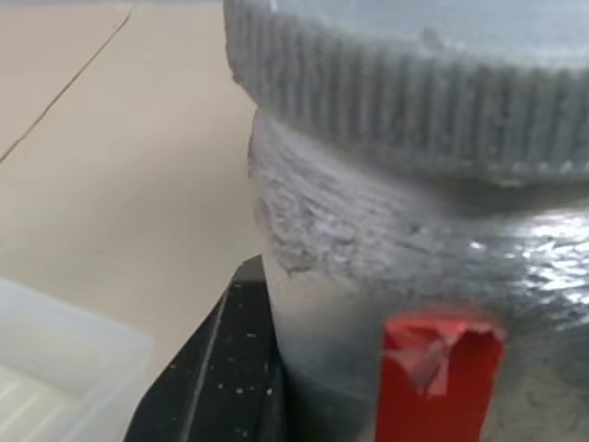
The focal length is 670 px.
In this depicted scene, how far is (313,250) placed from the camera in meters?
0.059

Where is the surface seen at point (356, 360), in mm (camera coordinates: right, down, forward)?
(6, 13, 60)

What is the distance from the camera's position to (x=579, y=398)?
0.058 meters

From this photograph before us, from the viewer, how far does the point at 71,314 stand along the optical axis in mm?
261

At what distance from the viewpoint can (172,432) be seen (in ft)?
0.204

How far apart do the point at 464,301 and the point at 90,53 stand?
55.6 centimetres

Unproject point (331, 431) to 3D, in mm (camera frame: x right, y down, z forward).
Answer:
(4, 21, 66)

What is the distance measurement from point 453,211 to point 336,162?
10mm

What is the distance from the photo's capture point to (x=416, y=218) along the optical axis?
0.177 feet

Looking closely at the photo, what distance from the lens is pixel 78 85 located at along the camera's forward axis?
20.27 inches

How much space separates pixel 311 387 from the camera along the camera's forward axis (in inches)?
2.58

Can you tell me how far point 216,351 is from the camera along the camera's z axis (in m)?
0.070

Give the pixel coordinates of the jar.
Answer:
(441, 255)

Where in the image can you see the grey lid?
(497, 26)
